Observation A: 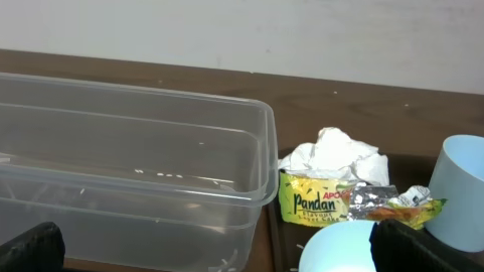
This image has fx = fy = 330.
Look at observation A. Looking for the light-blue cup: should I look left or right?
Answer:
Right
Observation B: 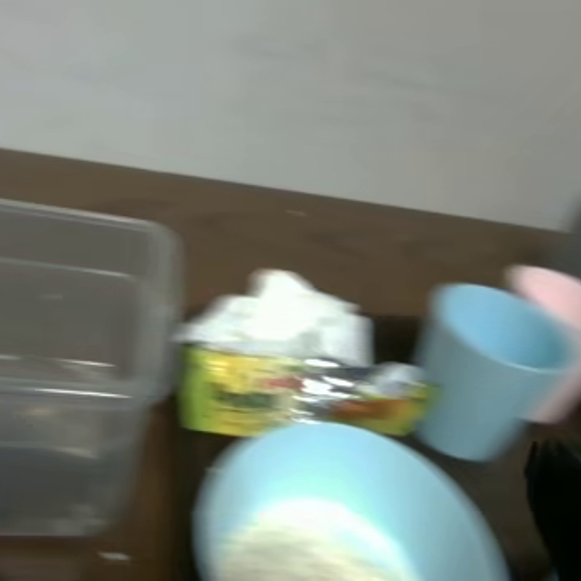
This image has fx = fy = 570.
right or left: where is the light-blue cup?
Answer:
Right
